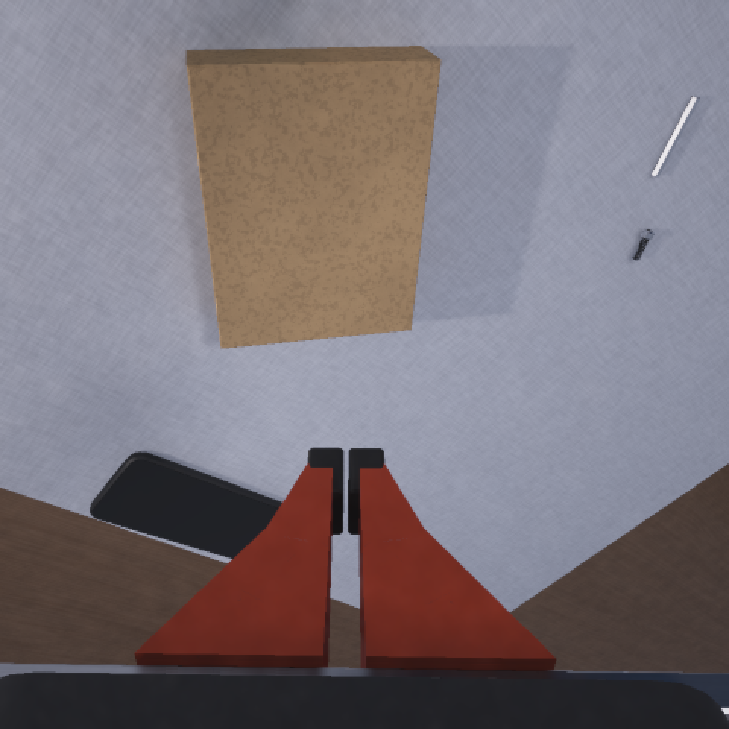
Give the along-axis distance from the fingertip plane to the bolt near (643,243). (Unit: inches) approx. 11 in
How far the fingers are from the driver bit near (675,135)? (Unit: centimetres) approx. 34 cm
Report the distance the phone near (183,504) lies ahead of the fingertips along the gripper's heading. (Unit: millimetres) approx. 252 mm
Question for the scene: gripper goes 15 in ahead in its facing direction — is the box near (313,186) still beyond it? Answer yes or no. no
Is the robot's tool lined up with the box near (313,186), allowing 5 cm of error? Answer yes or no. yes
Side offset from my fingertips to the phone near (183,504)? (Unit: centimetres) left by 13 cm
